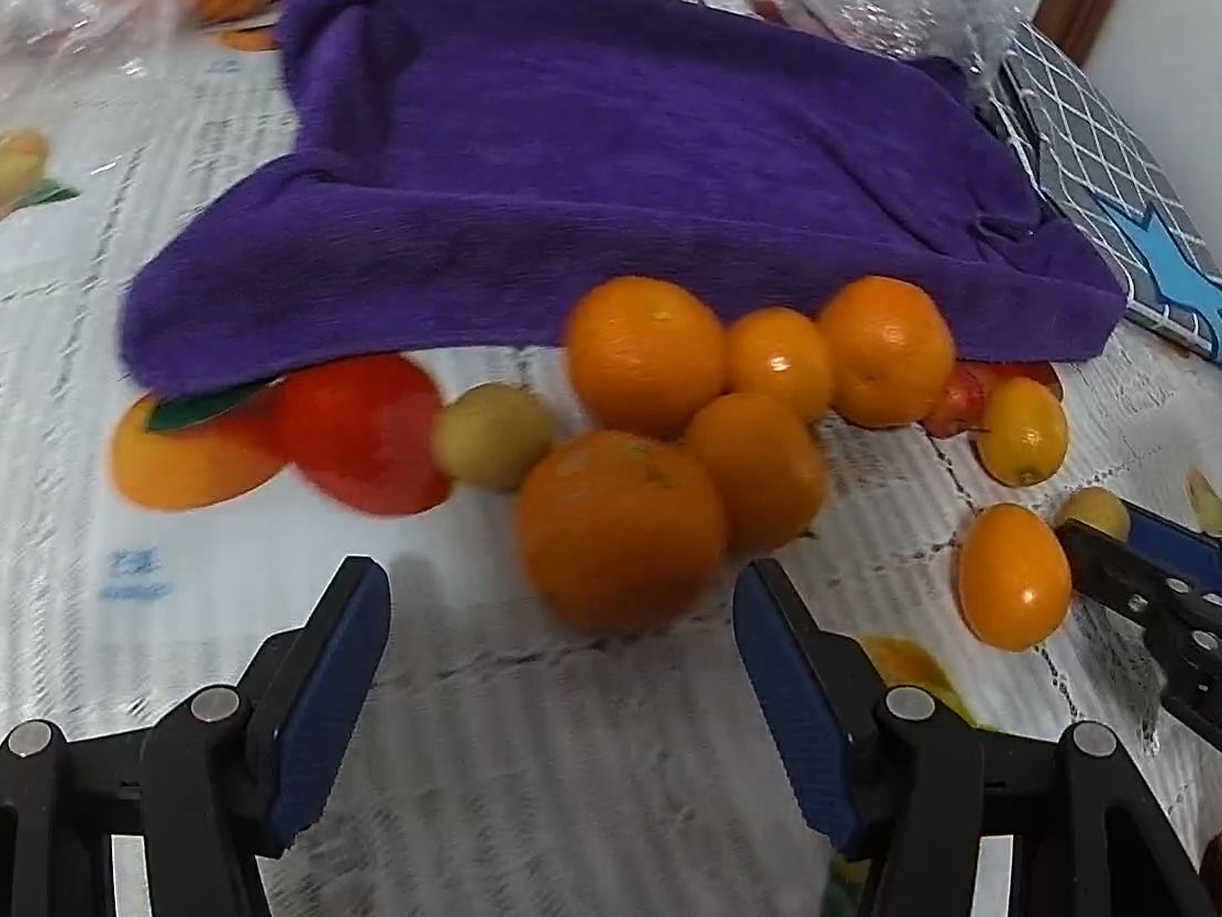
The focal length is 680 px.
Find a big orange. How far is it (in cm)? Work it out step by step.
Position in the image: (618, 515)
Endpoints: (522, 555), (721, 505)
Span in pixels = sqrt((721 - 522)**2 + (555 - 505)**2) = 205 px
True span ~ 3.9 cm
Depth = focal length * true span / span in pixels = 680 * 3.9 / 205 = 12.9 cm
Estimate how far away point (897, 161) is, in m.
0.310
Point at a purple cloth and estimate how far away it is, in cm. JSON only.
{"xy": [502, 142], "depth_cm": 23.7}
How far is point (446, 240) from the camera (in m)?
0.157
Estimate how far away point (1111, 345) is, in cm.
25.9
